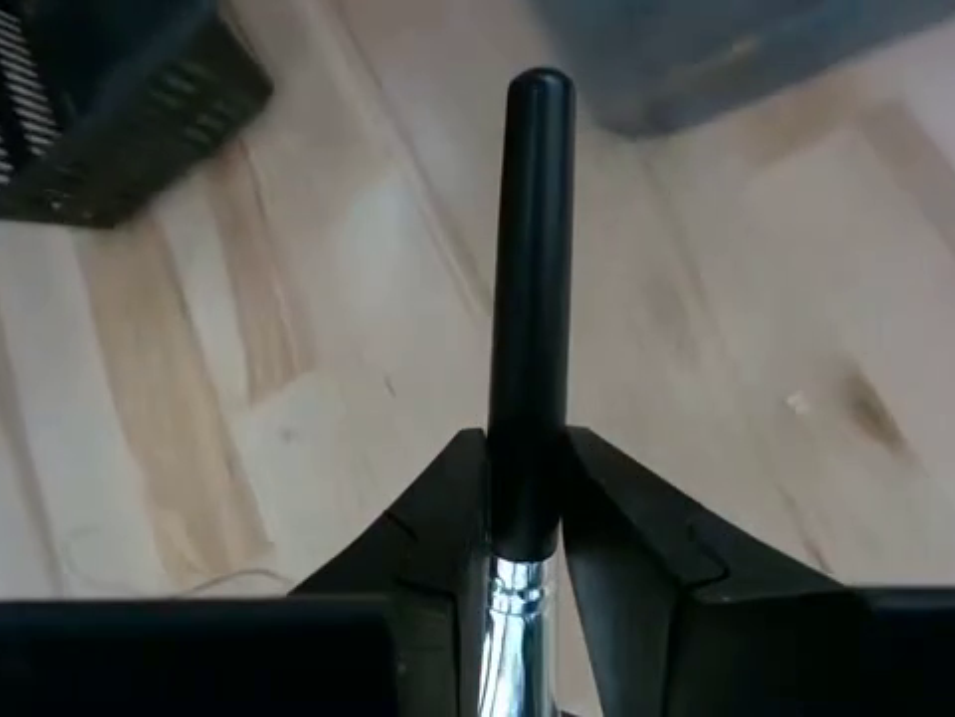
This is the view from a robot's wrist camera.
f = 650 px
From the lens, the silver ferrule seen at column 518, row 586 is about 101 millimetres away.
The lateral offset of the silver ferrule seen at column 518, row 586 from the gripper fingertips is 4 millimetres left.
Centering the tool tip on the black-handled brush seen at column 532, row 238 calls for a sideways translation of 2 millimetres left.
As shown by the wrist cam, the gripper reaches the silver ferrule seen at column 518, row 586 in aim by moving down.
